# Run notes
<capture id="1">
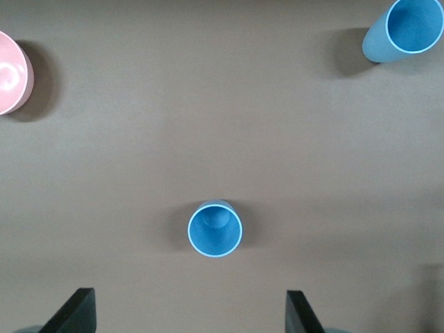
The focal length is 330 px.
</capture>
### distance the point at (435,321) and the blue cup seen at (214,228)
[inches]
17.3 in

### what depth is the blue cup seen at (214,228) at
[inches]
22.1 in

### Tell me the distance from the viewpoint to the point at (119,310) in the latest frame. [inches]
22.9 in

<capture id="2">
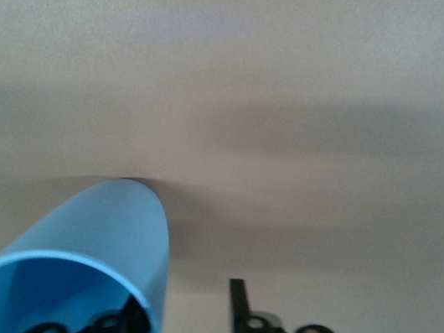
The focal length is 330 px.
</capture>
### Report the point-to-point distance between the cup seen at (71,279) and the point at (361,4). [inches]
8.9 in

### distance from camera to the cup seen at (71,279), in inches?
7.2 in

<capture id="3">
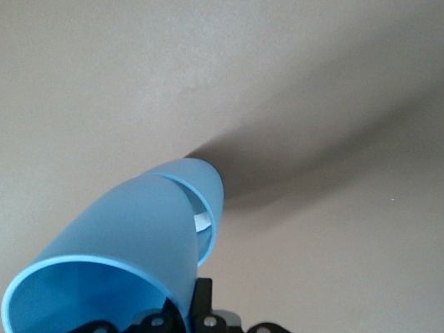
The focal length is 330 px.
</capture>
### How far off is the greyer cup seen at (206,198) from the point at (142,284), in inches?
2.8 in

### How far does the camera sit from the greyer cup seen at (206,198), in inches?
9.0 in

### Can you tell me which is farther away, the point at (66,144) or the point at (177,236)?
the point at (66,144)

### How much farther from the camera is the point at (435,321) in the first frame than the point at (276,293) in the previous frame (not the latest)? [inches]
13.4 in

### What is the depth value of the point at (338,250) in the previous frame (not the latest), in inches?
9.1 in

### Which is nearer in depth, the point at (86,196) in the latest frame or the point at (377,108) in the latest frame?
the point at (377,108) in the latest frame

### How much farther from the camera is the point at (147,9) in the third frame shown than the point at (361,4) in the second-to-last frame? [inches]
3.9 in

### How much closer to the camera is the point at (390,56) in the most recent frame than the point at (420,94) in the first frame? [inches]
11.4 in

